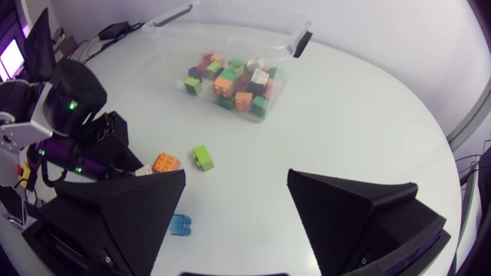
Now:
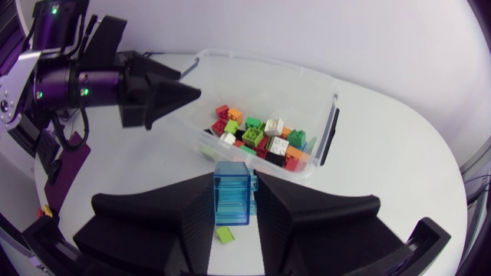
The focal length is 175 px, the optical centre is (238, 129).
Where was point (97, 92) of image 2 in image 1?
moved
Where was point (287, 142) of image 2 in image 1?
[267, 74]
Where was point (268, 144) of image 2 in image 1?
[250, 77]
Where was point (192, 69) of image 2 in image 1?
[185, 13]
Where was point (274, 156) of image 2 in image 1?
[255, 86]
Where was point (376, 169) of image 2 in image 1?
[357, 112]
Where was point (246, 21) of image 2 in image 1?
out of view
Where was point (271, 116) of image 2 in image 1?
[253, 57]
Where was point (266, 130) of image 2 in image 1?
[248, 65]
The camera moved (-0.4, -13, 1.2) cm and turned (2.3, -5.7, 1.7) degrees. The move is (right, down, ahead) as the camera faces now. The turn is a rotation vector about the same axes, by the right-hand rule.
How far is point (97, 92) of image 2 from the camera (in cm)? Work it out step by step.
Match in image 1: it moved, so can't triangulate
Depth by eye: about 13.0 cm
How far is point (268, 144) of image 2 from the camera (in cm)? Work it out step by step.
Match in image 1: (250, 77)
Lens distortion: small
Corrected for the turn = (250, 77) rotated by (-2.3, 5.7, -1.7) degrees = (266, 83)
Shift in y = 83 - 144 = -61 px
Pixels from centre = 83 - 129 = -46 px
Depth = (focal length * move down - pixels from centre * move ahead) / shift = (175 * (-13) - (-46) * 1.2) / (-61) = (-2275 - (-55.2)) / (-61) = -2219.8 / (-61) = 36.4 cm
